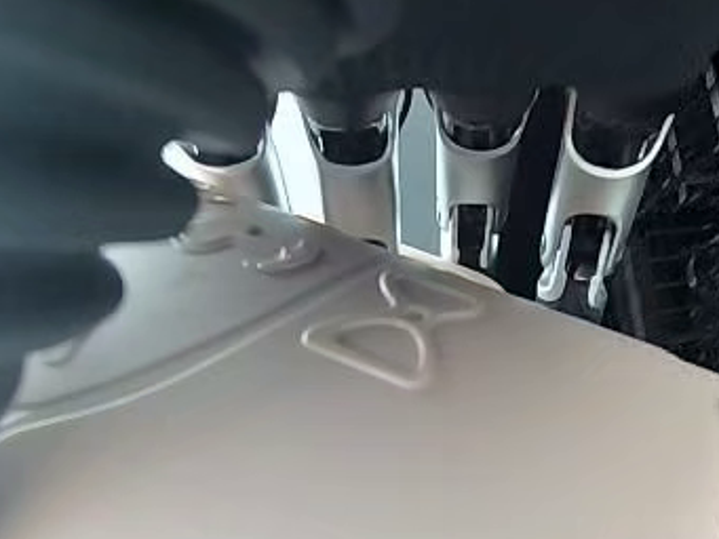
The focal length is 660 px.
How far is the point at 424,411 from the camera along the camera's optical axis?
0.090 meters

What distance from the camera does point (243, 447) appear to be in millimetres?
85

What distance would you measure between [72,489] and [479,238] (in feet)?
0.321

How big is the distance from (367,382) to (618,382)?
0.037 metres

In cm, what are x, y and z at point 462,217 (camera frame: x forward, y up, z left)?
(15.0, 1.1, -2.3)

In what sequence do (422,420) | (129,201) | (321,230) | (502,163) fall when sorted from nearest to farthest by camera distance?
(129,201) < (422,420) < (321,230) < (502,163)

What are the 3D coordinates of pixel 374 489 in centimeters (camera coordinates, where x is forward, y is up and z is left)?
(8.2, -2.8, -0.2)

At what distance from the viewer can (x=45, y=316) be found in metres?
0.065

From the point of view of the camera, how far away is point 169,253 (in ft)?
0.343

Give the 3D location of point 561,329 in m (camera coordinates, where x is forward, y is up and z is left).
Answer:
(0.102, -0.009, -0.031)

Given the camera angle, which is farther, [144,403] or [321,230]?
[321,230]

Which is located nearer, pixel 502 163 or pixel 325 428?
pixel 325 428

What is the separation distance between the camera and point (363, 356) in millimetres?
94

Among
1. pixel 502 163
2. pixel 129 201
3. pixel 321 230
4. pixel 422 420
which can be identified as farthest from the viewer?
pixel 502 163

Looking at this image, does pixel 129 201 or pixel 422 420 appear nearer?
pixel 129 201

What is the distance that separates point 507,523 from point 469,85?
5.5cm

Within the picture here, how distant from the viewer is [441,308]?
0.334 feet

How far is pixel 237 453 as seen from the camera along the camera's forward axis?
84mm

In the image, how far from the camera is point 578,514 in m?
0.079

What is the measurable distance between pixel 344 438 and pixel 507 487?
0.022m

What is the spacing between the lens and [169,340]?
0.313 feet

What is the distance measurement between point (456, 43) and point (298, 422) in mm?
50

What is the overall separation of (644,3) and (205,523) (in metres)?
0.077
